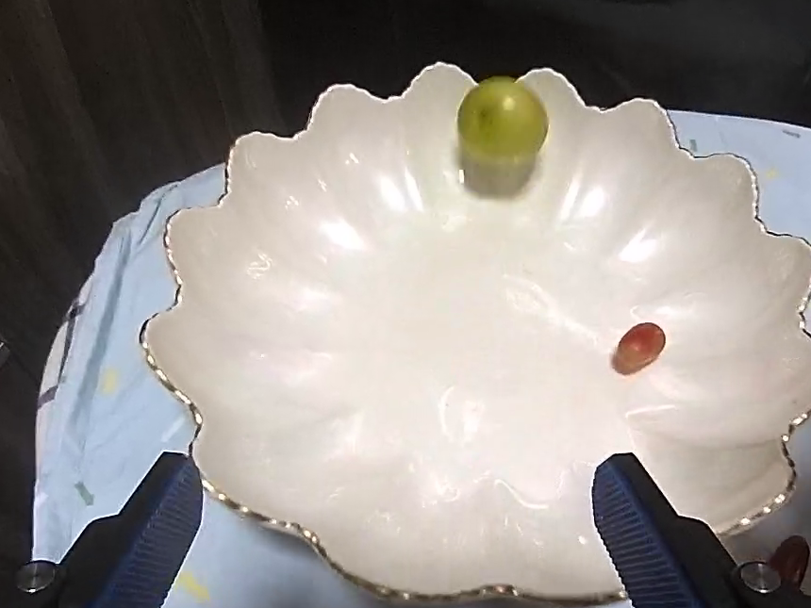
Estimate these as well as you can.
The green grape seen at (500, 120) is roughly 4.7 cm across.
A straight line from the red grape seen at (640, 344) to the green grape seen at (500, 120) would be 13.0 cm long.
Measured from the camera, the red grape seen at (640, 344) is 24.3 cm away.
